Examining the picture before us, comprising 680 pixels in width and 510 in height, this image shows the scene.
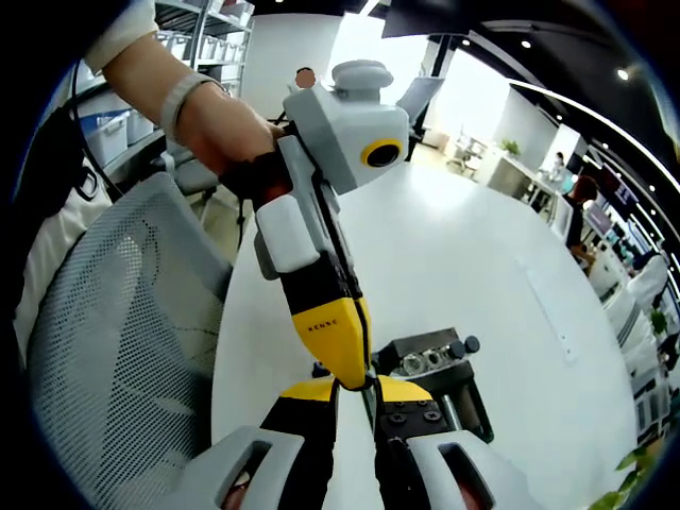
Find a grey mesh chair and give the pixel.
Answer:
(117, 352)

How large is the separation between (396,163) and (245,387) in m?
0.232

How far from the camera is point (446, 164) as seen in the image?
3665mm

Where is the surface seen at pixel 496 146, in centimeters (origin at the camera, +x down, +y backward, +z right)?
(-253.2, -337.8, 298.5)

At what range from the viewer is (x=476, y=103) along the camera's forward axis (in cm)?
317.3

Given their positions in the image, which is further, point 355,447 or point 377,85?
point 355,447

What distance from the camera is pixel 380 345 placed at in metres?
0.242

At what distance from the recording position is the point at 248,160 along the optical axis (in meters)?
0.107

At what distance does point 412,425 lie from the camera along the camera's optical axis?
6.3 cm

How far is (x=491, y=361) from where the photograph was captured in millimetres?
250

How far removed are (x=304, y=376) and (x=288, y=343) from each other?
0.039m

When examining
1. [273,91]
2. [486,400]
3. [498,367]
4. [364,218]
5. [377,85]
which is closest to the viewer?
[377,85]

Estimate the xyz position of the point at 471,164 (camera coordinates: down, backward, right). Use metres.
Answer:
(-2.109, -3.672, 2.403)

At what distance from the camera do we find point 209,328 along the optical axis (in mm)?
226

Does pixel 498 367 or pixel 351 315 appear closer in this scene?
pixel 351 315

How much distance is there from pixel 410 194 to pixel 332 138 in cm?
45.0

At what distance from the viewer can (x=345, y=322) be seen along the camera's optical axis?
97 millimetres

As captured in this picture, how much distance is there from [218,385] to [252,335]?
67 millimetres
